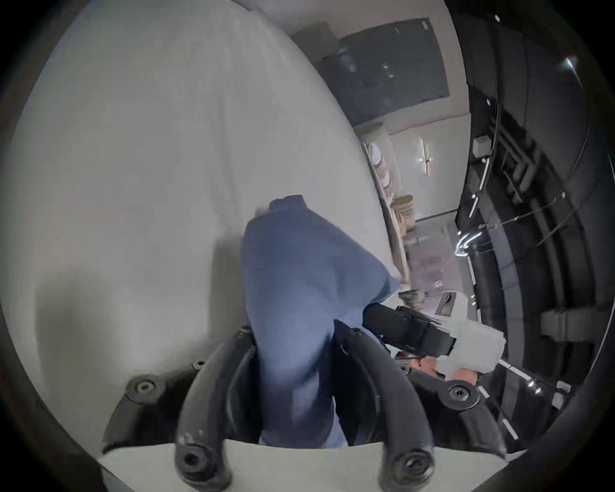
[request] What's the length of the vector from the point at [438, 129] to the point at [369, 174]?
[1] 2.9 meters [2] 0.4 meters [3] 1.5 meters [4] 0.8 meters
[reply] 1
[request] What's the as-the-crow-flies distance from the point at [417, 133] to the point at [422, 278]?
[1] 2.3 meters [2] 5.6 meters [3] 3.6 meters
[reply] 2
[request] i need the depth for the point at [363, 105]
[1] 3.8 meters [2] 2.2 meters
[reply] 2
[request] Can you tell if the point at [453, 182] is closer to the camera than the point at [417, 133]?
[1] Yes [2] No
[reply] 2
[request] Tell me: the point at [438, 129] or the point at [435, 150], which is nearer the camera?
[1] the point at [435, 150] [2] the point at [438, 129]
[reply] 2
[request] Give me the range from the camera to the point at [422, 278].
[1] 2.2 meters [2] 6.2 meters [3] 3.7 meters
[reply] 2
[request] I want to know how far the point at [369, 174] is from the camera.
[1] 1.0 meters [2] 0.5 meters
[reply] 1
